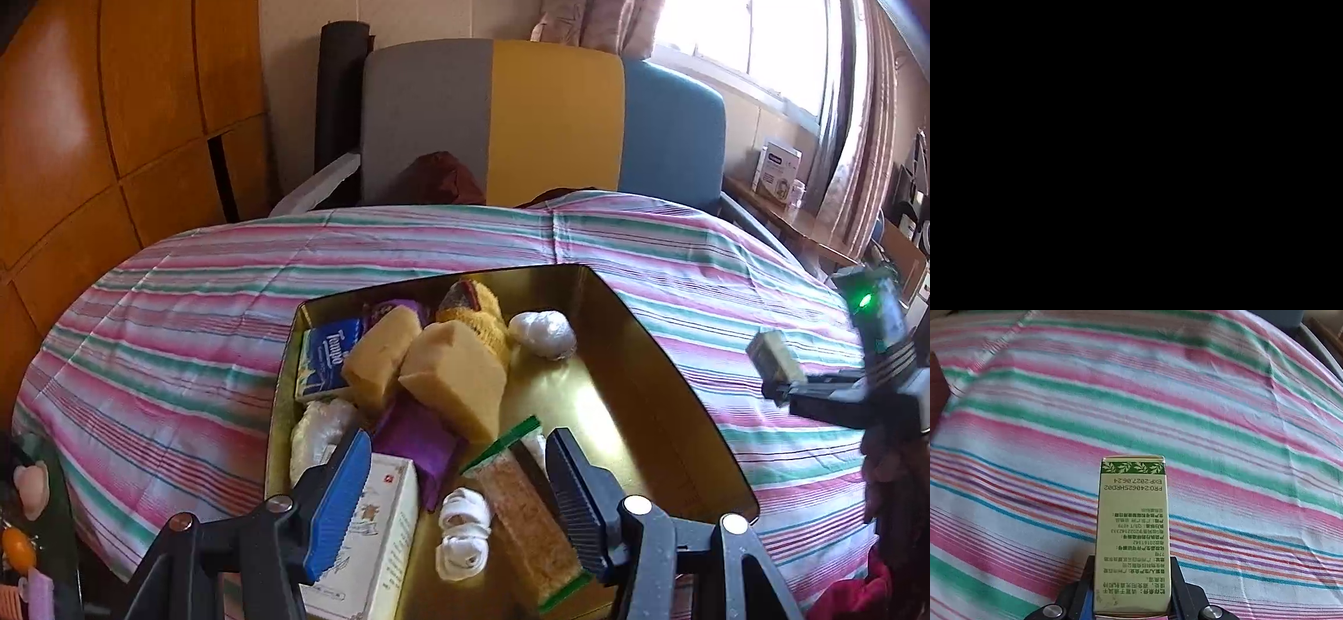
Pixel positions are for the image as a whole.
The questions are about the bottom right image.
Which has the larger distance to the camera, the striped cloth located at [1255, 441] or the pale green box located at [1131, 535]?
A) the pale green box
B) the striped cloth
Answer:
B
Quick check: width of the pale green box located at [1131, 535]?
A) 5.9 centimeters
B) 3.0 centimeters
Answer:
B
